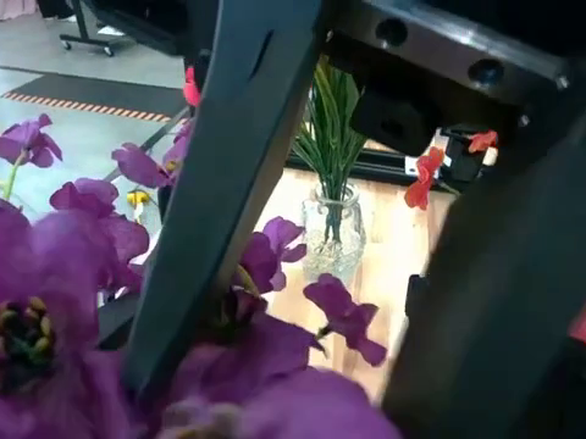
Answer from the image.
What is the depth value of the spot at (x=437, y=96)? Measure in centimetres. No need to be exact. Depth: 10 centimetres.
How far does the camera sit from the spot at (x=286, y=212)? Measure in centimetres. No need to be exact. Close to 58 centimetres.
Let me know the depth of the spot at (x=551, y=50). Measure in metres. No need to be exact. It's roughly 0.08 metres from the lens.
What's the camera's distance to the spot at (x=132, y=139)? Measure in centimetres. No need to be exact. Somewhere near 237 centimetres.
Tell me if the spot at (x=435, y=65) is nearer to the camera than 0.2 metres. Yes
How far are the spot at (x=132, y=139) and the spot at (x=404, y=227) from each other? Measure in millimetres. Around 2190 millimetres, point to point.
